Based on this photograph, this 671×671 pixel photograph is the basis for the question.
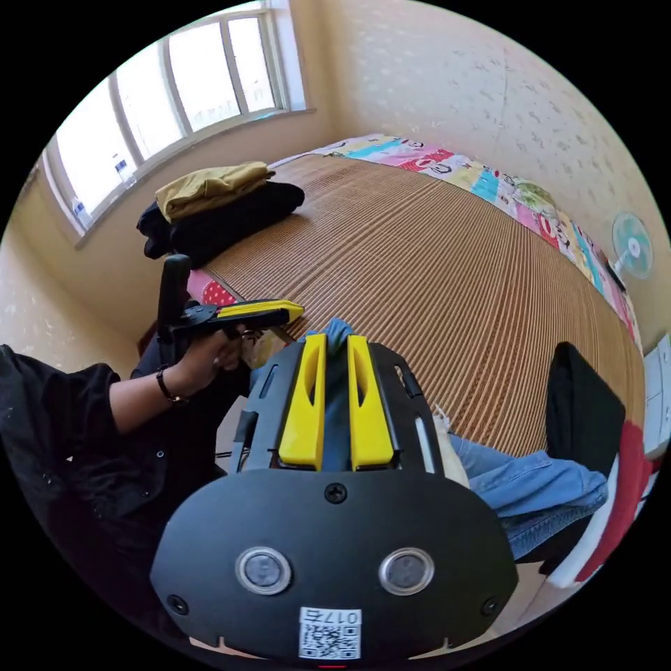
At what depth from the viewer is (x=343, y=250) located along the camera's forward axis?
0.347 metres

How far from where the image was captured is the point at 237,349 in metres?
0.251

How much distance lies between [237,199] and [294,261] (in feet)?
0.759

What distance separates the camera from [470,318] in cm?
26.9

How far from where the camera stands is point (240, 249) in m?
0.389

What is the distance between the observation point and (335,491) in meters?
0.047

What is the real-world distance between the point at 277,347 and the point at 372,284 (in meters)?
0.177

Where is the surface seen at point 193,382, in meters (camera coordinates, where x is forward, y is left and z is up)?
(0.212, 0.187, -0.052)

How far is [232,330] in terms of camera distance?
0.219 m

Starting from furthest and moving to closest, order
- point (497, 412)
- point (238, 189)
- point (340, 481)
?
point (238, 189) > point (497, 412) > point (340, 481)

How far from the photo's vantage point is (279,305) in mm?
244

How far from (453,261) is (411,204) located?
231mm

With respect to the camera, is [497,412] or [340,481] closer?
[340,481]

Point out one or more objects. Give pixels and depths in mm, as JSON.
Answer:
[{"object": "black garment", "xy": [231, 217], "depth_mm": 360}, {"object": "mustard garment", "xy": [209, 185], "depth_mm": 292}]

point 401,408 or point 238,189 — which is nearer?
point 401,408

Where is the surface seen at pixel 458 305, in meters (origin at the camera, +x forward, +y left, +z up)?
(0.280, -0.195, 0.059)

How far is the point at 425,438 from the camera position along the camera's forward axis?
0.208 ft

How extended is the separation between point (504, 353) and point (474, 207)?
483 millimetres
